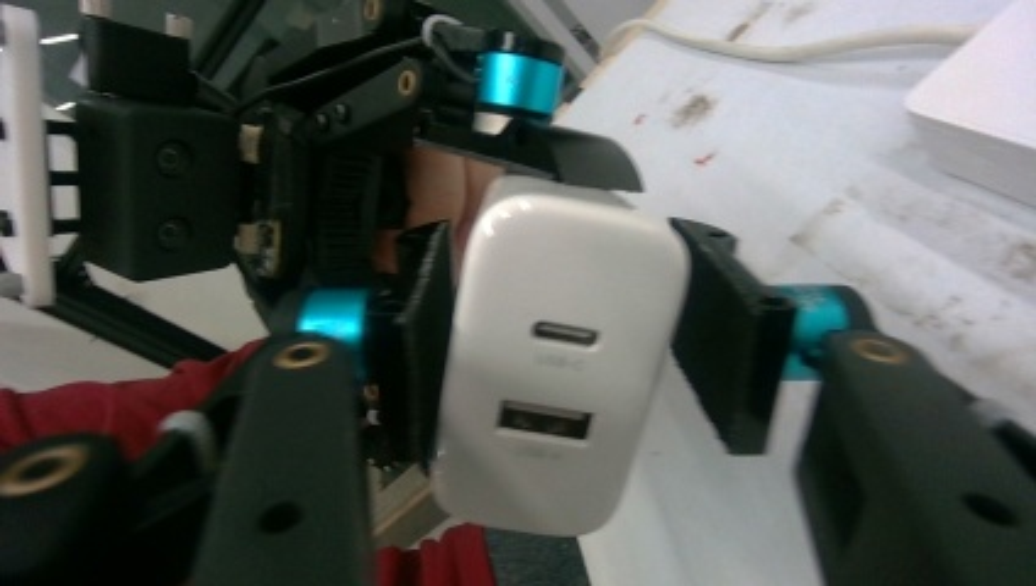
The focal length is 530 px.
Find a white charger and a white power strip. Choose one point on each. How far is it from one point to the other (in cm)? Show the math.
White charger: pixel (577, 262), depth: about 9.0 cm
White power strip: pixel (973, 101), depth: about 15.6 cm
Difference across the image: about 13.5 cm
Depth difference = 15.6 - 9.0 = 6.6 cm
Distance = sqrt(difference across the image^2 + depth difference^2) = sqrt(13.5^2 + 6.6^2) = 15.0 cm
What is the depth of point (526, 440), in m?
0.10
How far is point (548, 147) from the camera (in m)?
0.09
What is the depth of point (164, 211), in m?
0.14
